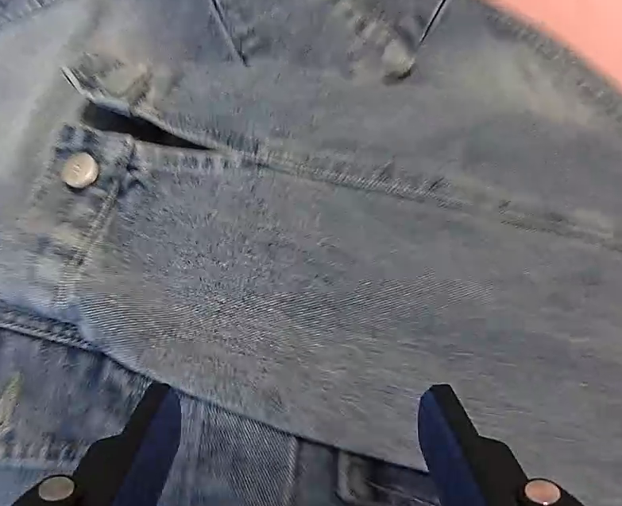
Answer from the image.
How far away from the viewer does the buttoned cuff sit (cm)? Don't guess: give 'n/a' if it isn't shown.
19.6
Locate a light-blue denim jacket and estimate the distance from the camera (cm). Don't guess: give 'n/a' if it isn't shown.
<296, 250>, 19.6 centimetres
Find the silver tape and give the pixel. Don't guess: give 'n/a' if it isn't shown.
n/a
